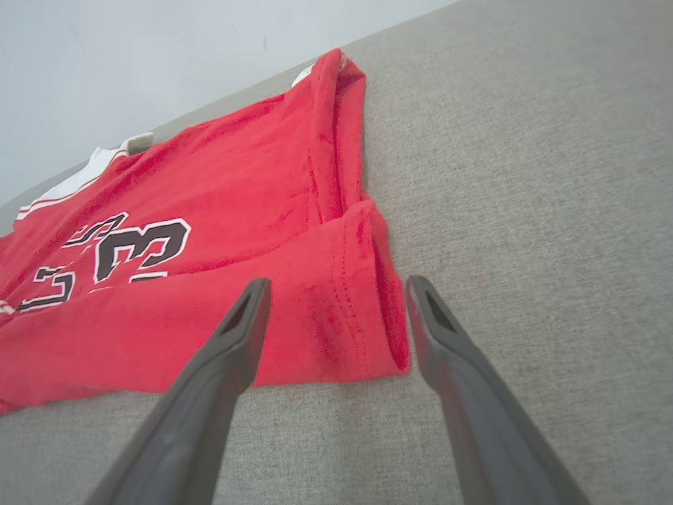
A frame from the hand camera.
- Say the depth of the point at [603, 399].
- around 10.6 centimetres
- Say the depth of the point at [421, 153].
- around 19.8 centimetres
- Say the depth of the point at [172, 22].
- around 50.6 centimetres
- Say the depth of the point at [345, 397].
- around 14.1 centimetres
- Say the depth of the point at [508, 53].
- around 22.7 centimetres
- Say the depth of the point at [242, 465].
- around 14.4 centimetres
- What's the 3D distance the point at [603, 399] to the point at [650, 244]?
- around 6.4 centimetres
